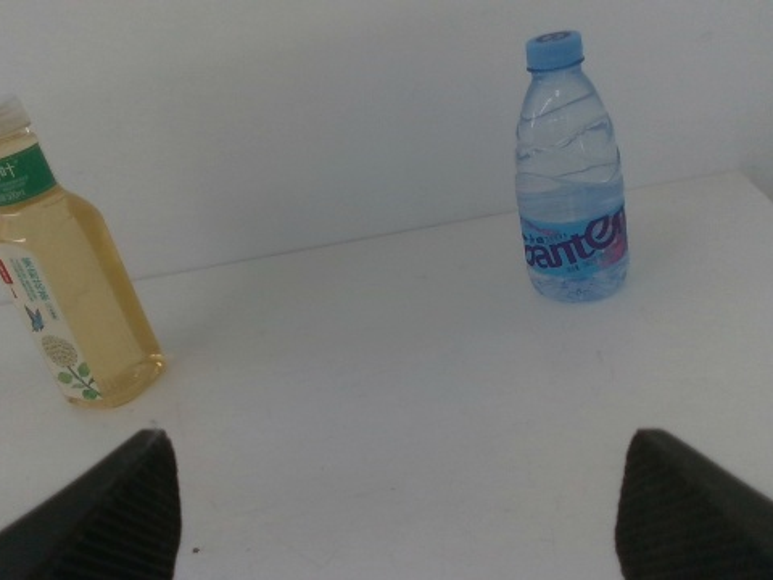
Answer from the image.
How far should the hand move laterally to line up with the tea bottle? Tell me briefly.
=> Approximately 0.188 m left.
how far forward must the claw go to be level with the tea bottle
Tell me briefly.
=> Something like 0.320 m.
